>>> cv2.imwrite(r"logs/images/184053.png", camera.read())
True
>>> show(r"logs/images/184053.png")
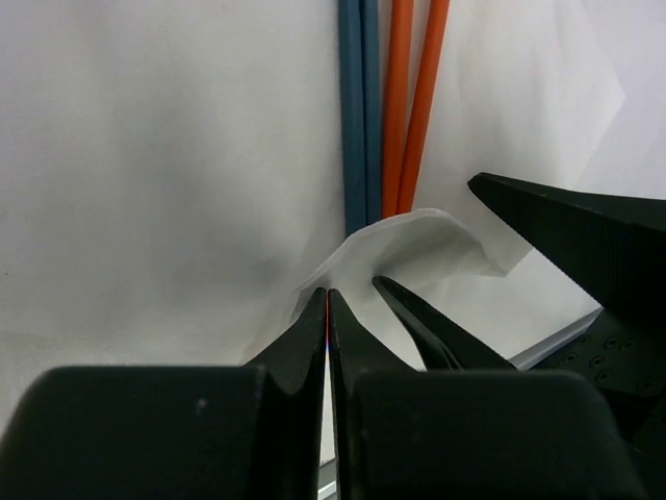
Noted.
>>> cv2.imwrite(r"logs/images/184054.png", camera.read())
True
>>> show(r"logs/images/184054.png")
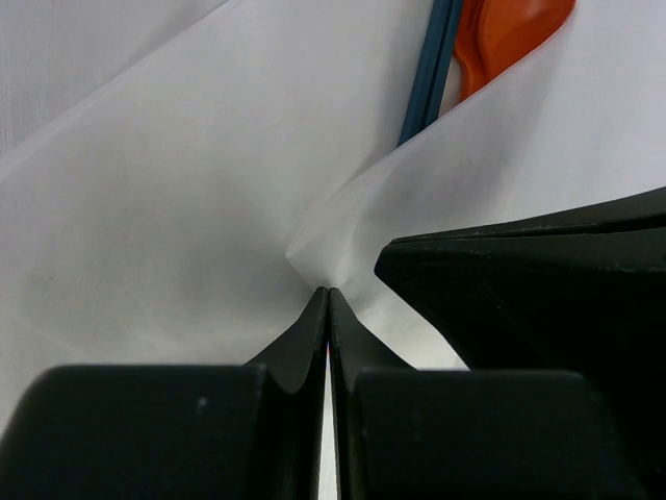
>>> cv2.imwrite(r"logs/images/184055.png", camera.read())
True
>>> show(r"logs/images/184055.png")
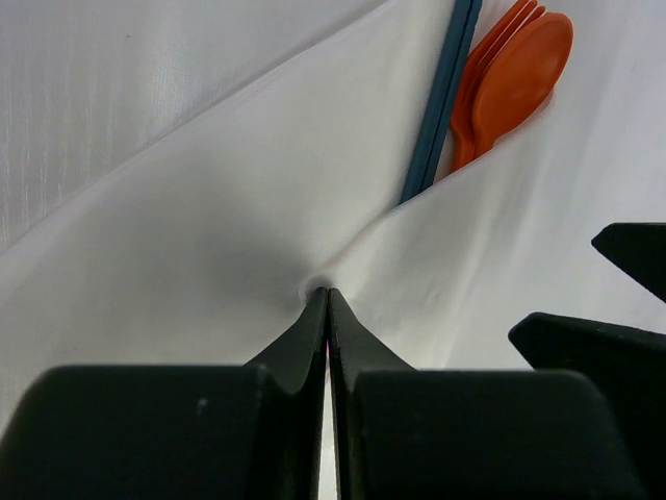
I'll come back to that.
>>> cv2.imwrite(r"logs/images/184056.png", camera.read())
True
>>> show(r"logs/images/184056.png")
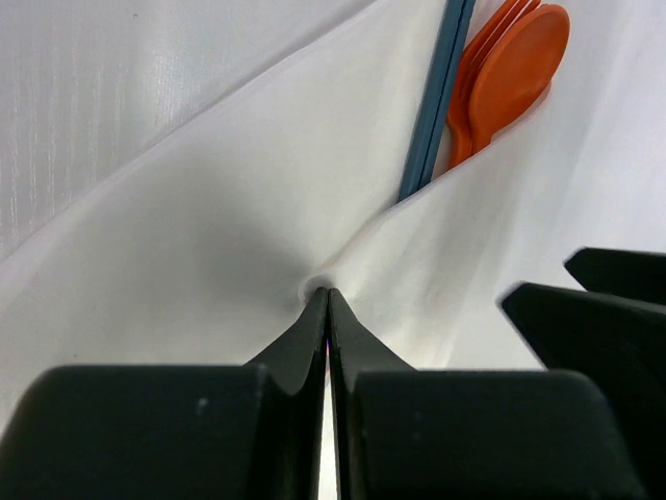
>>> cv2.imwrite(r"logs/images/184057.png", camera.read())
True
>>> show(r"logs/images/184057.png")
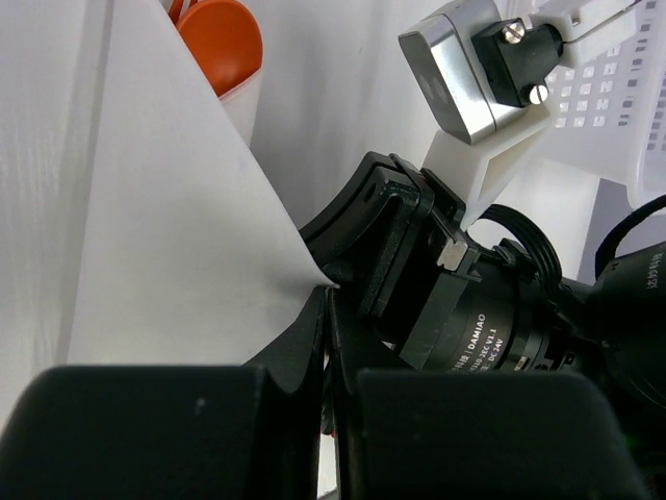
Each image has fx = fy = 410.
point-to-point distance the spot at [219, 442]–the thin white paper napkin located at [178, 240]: 6 in
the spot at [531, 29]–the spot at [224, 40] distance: 5 in
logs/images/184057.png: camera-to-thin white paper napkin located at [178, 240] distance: 7 in
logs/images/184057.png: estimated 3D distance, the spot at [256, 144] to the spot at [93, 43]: 3 in
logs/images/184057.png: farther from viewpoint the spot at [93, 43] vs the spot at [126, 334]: the spot at [126, 334]
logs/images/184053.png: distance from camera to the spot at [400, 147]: 6 in
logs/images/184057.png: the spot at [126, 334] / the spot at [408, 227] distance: 5 in
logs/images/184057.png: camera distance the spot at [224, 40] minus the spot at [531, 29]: 2 in
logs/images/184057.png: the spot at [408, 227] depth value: 5 in
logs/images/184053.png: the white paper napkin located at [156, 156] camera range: 4 in
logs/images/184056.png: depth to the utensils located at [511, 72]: 6 in
